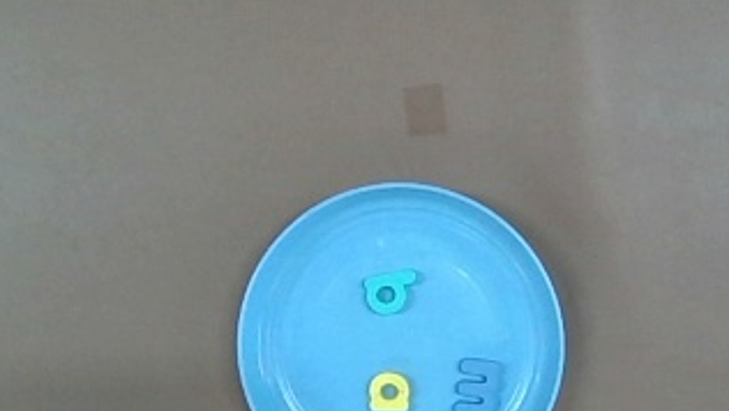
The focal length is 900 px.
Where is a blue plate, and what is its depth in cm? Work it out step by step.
Position in the image: (402, 329)
Edge pixels: (238, 345), (564, 345)
Apparent span = 564 - 238 = 326 px
Physical span ≈ 19.7 cm
Distance from the camera = focal length * physical span / apparent span = 900 * 19.7 / 326 = 54.4 cm
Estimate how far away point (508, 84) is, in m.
0.543
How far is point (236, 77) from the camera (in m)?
0.546
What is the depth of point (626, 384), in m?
0.563
